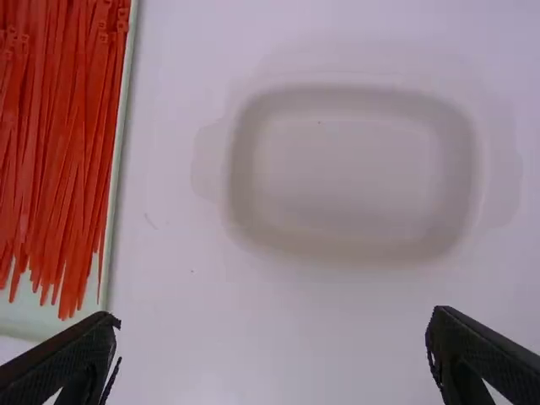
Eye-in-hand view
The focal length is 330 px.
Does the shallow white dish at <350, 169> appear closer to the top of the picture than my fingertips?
yes
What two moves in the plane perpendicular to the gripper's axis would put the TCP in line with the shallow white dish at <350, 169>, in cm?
6.6 right, 2.2 down
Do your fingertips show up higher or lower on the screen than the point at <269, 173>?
lower
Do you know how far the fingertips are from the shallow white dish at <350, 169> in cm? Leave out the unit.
20.9
